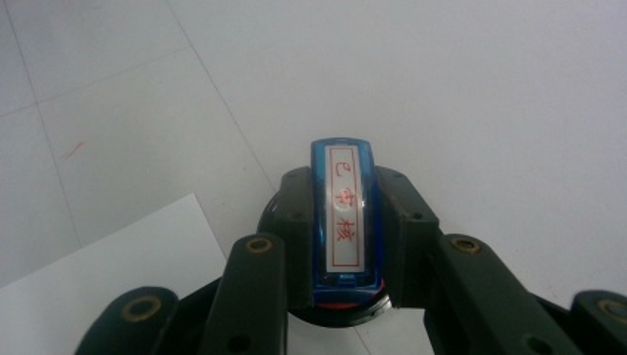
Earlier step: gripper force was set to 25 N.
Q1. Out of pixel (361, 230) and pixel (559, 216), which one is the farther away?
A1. pixel (559, 216)

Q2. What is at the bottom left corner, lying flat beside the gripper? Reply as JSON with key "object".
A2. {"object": "white sheet of paper"}

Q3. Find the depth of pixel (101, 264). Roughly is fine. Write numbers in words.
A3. fifteen centimetres

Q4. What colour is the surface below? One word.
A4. White

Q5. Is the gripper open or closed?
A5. The gripper is closed on an object.

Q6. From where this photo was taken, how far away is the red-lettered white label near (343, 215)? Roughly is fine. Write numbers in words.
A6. eight centimetres

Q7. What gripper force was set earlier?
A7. 25 N

